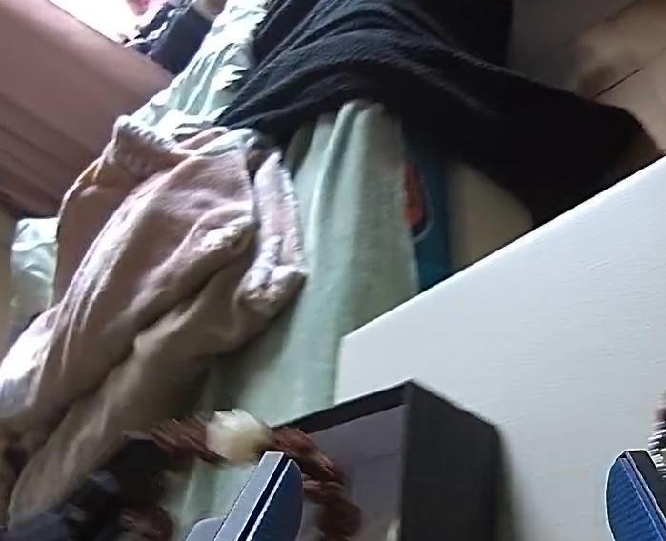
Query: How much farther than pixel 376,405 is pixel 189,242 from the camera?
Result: 12 inches
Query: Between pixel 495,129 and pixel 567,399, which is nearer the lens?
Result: Pixel 567,399
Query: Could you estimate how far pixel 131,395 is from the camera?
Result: 21 inches
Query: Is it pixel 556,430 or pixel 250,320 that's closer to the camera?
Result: Pixel 556,430
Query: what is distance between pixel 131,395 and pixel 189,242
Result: 6 inches
